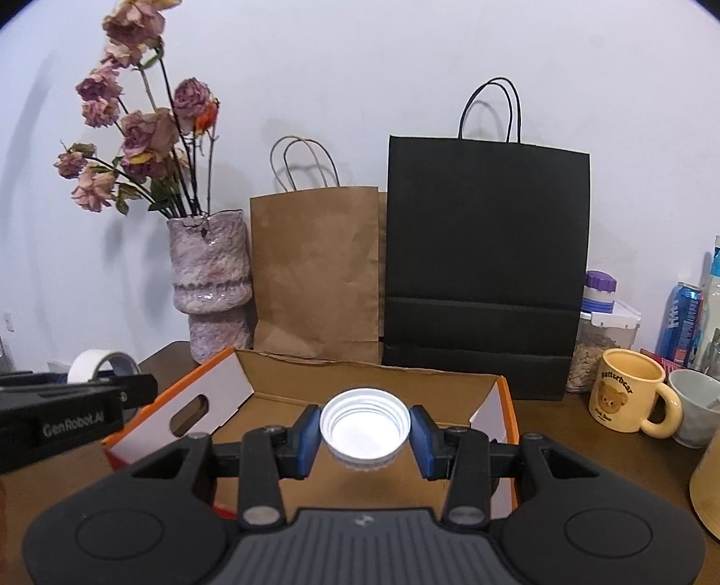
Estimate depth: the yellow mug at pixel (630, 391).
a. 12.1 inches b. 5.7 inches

a.

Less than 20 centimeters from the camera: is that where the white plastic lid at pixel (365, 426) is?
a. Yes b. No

a.

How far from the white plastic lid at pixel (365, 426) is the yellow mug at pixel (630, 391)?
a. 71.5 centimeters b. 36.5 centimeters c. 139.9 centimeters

b.

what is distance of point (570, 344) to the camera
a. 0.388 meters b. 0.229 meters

a.

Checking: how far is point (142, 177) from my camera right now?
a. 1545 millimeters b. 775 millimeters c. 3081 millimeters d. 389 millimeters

d.

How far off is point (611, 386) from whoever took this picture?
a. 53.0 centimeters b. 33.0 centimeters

b.

